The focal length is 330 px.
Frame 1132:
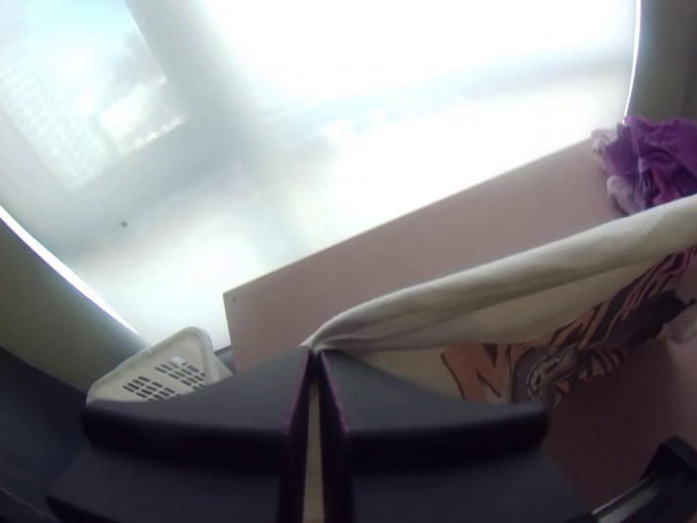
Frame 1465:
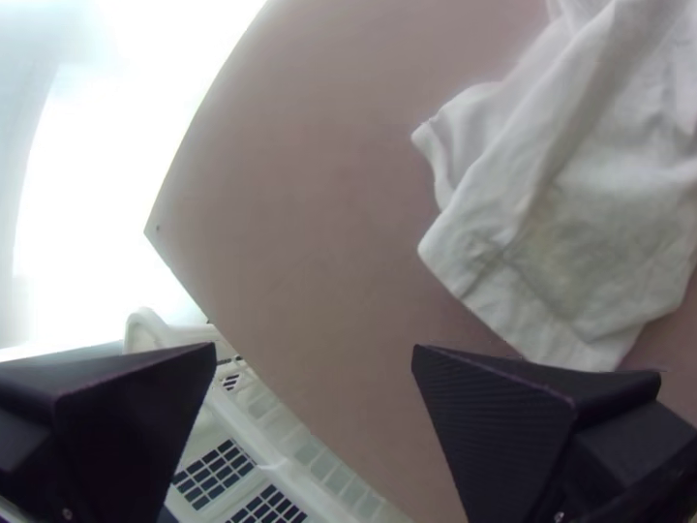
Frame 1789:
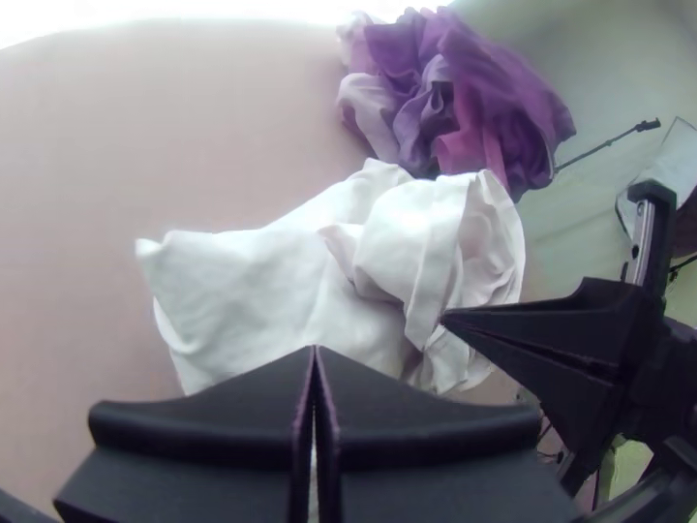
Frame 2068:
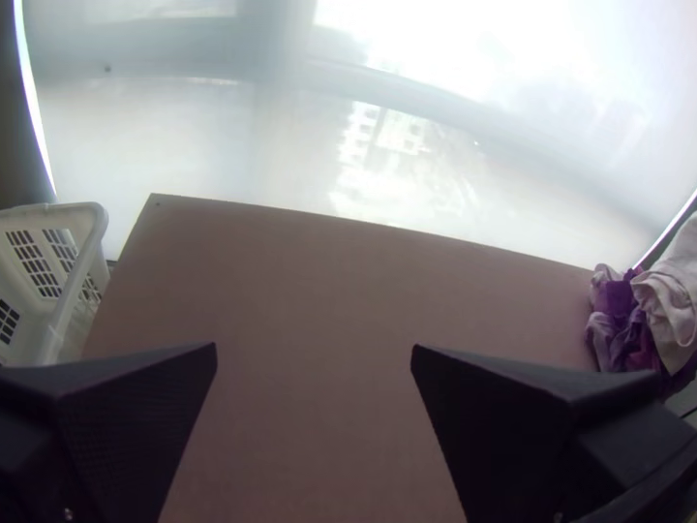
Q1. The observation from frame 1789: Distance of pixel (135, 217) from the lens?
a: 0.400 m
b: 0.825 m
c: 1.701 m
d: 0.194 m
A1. d: 0.194 m

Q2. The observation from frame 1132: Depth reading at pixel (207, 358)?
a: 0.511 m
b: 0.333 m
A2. a: 0.511 m

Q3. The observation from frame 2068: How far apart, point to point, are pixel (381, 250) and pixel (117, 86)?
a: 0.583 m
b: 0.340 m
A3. a: 0.583 m

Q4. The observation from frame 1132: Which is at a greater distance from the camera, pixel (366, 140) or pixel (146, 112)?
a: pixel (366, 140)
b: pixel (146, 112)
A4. a: pixel (366, 140)

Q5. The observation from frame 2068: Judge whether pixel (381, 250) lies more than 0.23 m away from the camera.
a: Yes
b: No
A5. a: Yes

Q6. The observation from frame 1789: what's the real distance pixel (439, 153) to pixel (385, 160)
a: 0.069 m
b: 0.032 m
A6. a: 0.069 m

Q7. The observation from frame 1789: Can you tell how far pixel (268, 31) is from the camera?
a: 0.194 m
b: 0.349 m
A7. b: 0.349 m

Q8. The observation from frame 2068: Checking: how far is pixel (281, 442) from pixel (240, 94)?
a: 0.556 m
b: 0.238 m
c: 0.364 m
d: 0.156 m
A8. a: 0.556 m

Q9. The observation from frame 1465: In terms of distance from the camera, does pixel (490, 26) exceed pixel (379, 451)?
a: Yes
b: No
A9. b: No

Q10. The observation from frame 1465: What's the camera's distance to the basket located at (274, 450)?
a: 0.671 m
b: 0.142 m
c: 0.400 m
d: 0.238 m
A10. d: 0.238 m

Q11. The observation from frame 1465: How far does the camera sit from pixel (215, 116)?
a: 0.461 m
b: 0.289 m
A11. b: 0.289 m

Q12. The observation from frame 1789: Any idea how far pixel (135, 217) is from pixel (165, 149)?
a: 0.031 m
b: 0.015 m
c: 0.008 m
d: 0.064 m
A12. d: 0.064 m

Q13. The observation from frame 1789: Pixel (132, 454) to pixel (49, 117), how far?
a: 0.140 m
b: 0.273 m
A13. b: 0.273 m

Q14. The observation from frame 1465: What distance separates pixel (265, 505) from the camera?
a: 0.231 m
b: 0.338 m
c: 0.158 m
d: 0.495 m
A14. d: 0.495 m

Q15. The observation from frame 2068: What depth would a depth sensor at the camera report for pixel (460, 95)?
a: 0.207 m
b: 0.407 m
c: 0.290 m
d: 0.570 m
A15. d: 0.570 m

